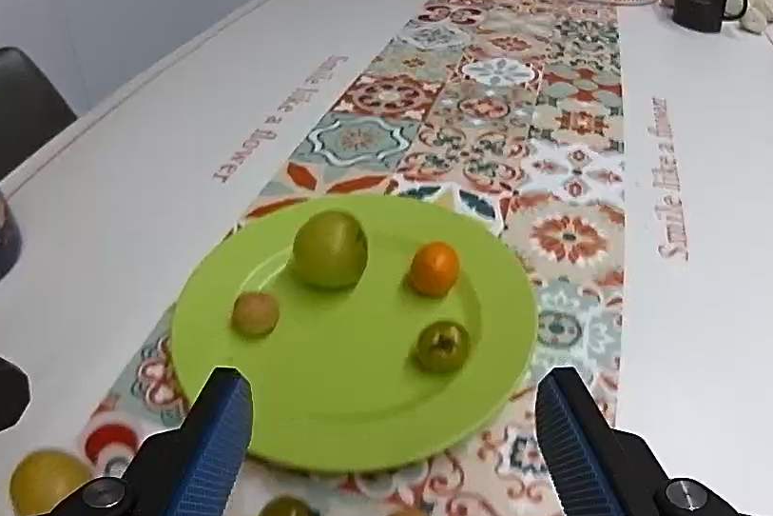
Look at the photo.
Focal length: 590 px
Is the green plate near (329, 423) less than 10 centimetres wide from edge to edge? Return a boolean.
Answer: False
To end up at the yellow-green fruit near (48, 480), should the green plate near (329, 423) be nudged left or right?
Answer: Left
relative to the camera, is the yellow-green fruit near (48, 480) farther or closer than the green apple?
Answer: Closer
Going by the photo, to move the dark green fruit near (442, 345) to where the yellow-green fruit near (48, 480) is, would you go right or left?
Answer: Left
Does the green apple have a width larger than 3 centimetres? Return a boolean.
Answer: True
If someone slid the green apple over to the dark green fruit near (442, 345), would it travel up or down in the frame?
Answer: Down
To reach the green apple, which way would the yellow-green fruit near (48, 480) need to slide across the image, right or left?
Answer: Right
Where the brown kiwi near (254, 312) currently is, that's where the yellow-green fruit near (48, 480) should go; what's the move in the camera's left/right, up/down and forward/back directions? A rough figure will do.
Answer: Right: 8 centimetres, up: 7 centimetres, forward: 11 centimetres
